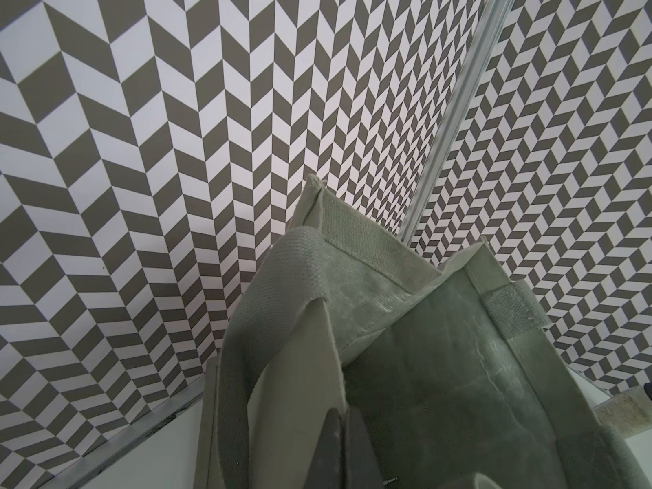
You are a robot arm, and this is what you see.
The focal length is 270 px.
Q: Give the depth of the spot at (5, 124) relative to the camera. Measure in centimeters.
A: 16.2cm.
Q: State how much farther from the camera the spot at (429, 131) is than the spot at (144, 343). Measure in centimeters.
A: 26.2cm.
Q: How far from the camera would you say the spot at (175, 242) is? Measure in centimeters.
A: 27.8cm.
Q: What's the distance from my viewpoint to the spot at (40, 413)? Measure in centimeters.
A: 25.8cm.
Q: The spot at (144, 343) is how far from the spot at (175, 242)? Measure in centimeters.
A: 12.6cm.
